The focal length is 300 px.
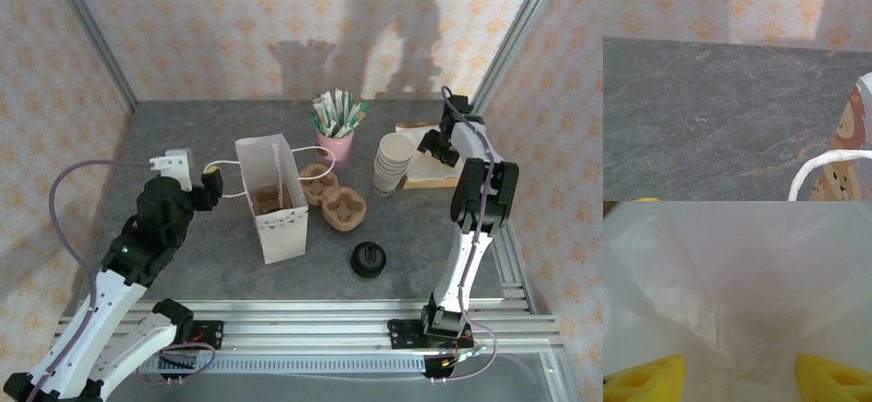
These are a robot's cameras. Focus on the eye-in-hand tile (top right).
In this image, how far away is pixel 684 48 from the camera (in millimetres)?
635

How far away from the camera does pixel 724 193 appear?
41.5 cm

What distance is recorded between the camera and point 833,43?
644mm

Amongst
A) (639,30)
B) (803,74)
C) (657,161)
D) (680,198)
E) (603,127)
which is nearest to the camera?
(680,198)

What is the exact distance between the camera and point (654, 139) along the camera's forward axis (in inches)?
18.69

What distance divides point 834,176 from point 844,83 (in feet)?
1.248

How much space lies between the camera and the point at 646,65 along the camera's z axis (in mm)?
593

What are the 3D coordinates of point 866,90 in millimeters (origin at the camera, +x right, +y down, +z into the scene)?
(77, -6, 175)

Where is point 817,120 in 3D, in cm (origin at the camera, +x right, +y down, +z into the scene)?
(13.8, 3.4, 51.0)

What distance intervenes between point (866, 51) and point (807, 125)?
0.916 ft

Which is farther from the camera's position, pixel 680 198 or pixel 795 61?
pixel 795 61

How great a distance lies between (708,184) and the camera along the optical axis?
0.424m

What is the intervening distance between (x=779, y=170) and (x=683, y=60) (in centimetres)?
29.6

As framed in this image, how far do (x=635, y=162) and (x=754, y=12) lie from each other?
355 mm

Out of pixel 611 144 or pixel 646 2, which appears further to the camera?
pixel 646 2

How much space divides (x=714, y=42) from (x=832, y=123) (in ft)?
0.998

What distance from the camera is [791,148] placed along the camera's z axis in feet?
1.538

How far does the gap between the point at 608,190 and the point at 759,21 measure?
40.5 centimetres

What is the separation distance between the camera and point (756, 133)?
1.601ft

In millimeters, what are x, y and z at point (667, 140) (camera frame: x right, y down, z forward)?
(-106, 61, 473)

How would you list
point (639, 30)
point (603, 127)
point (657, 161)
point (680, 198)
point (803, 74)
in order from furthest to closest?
point (639, 30) → point (803, 74) → point (603, 127) → point (657, 161) → point (680, 198)

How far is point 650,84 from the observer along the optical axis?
0.556 metres

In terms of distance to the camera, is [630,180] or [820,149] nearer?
[630,180]
